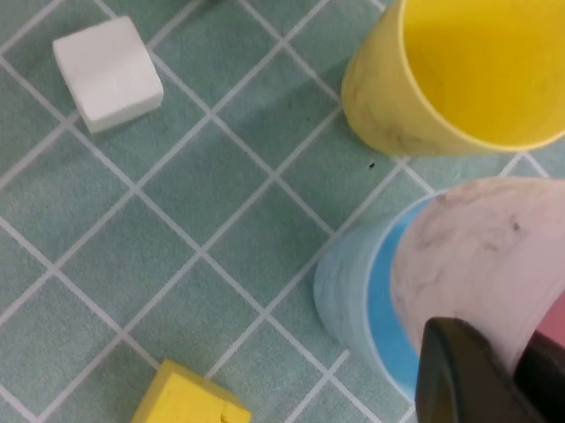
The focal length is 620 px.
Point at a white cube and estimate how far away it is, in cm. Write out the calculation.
Position in the image: (108, 72)
Opposite edges: (89, 26), (129, 119)
Apparent size = √((129 − 89)² + (119 − 26)²) = 101 px
Actual size ≈ 4.0 cm
Depth = focal length × actual size ÷ apparent size = 620 × 4.0 ÷ 101 = 24.6 cm
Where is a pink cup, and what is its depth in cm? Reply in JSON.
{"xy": [493, 263], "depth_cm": 10.7}
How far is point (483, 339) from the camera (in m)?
0.104
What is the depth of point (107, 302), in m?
0.272
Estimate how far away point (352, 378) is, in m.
0.289
